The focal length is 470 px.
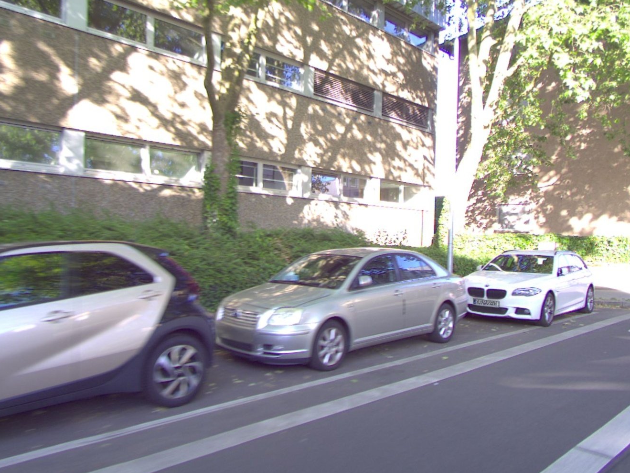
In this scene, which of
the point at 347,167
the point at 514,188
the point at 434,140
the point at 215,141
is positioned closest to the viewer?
the point at 215,141

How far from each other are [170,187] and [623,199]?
20.7 metres

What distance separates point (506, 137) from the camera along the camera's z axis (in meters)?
23.5

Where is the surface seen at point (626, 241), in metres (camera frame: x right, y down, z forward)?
(11.45, 0.19, 18.59)

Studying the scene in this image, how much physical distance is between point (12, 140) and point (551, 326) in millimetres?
15043

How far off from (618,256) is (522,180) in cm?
852

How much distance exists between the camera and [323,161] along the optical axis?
1892 centimetres

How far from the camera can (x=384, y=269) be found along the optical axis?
720 cm

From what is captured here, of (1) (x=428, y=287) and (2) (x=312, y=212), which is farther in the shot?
(2) (x=312, y=212)

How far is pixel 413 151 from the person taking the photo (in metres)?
23.2

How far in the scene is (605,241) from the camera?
1906cm

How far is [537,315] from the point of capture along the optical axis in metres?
9.38

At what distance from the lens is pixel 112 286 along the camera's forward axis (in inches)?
163

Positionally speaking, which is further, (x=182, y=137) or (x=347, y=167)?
(x=347, y=167)

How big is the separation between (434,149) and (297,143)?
9401 millimetres

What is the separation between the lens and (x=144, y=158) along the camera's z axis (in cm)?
1680

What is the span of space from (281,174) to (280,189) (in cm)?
57

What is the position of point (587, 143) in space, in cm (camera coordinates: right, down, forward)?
(1313, -434, 2430)

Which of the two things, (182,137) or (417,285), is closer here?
(417,285)

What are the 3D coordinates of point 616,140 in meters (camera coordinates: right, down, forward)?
(13.99, -4.29, 23.48)

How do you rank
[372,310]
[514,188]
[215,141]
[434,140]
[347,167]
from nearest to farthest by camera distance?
[372,310]
[215,141]
[347,167]
[434,140]
[514,188]

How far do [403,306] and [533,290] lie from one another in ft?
13.2

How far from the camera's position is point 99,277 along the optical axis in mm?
5182
